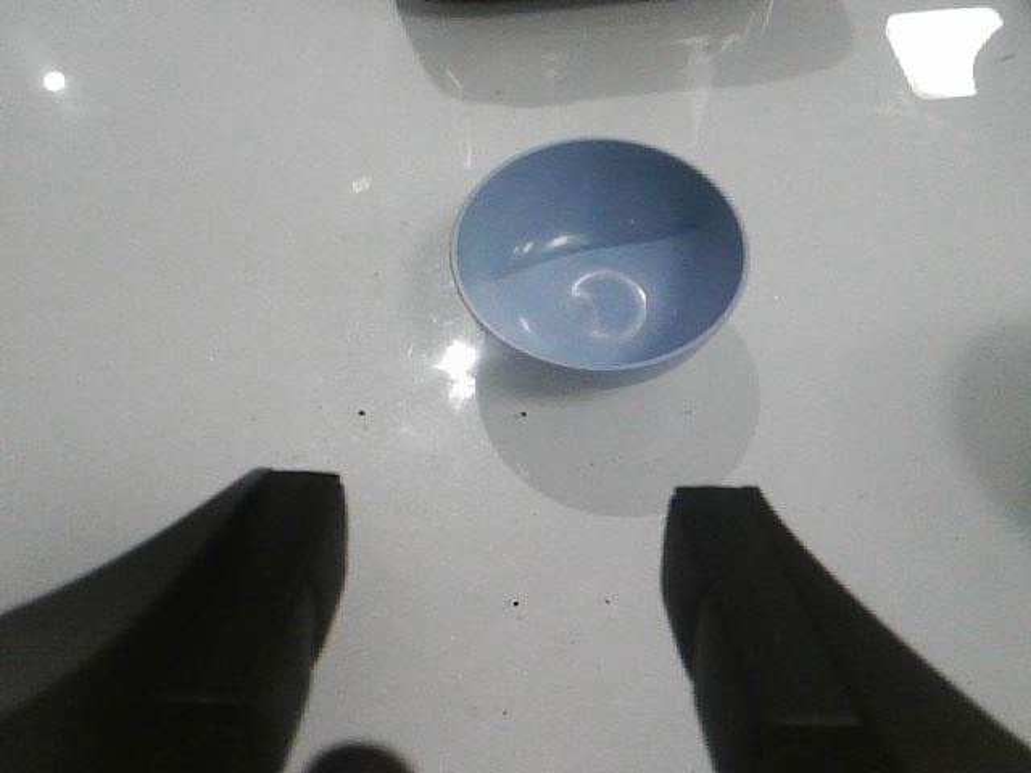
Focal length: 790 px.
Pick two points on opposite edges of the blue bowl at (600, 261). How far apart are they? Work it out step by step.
Real size ~ 13.1 cm
Opposite edges: (451, 255), (745, 255)
Size in the image = 745 - 451 = 294 px
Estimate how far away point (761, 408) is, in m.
0.372
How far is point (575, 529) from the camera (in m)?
0.347
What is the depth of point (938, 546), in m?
0.335
